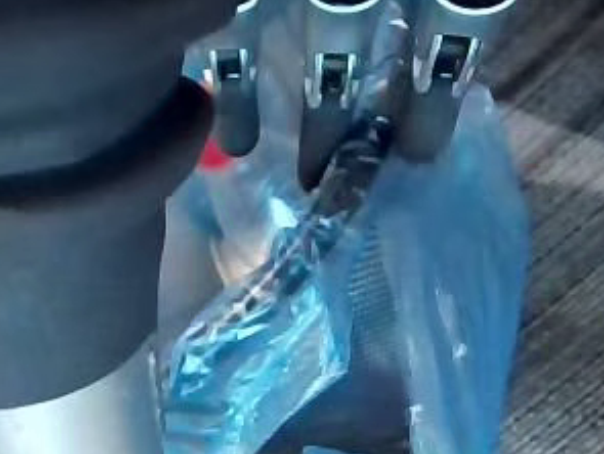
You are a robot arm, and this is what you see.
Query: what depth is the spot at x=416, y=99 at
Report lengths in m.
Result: approximately 0.154 m
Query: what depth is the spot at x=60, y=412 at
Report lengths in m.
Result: approximately 0.065 m
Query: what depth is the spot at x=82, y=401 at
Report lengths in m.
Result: approximately 0.066 m
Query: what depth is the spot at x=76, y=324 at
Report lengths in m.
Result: approximately 0.060 m
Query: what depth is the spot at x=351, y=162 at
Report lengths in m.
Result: approximately 0.155 m
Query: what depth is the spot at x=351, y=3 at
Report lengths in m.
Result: approximately 0.134 m
